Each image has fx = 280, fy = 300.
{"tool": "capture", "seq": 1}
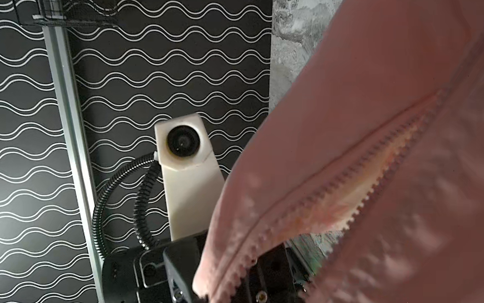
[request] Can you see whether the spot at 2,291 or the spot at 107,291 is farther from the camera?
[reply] The spot at 2,291
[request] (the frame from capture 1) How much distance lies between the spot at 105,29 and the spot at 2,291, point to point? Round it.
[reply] 57 cm
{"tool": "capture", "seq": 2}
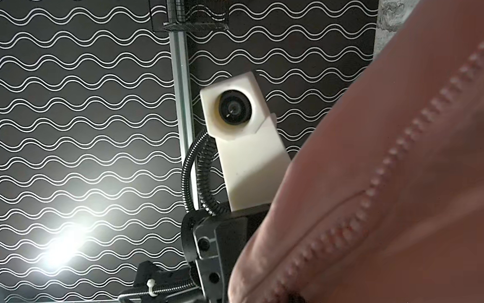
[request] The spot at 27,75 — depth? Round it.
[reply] 61 cm
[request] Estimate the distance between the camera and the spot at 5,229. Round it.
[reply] 71 cm
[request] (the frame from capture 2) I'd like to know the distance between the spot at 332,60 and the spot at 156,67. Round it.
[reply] 38 cm
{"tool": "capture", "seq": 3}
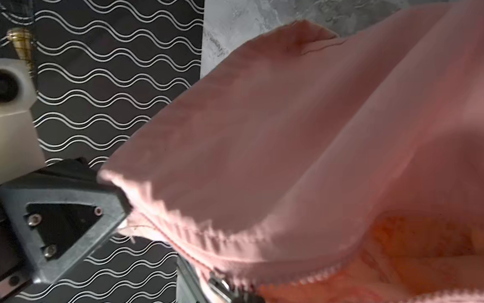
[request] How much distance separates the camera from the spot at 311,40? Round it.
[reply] 28 cm
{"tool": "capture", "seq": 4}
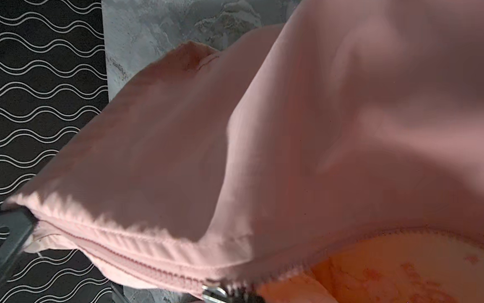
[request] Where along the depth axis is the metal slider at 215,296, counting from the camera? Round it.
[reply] 11 cm
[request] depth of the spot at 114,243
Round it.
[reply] 15 cm
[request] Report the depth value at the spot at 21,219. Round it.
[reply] 21 cm
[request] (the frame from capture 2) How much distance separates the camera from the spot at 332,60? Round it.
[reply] 60 cm
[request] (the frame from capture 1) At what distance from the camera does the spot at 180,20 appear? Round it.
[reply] 56 cm
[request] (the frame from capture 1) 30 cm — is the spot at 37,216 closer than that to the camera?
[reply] No
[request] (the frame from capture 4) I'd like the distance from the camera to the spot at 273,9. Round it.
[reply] 26 cm
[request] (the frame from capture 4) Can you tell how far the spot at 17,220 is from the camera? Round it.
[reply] 21 cm
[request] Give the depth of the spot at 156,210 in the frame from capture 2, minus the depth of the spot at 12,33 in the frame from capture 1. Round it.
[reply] 21 cm
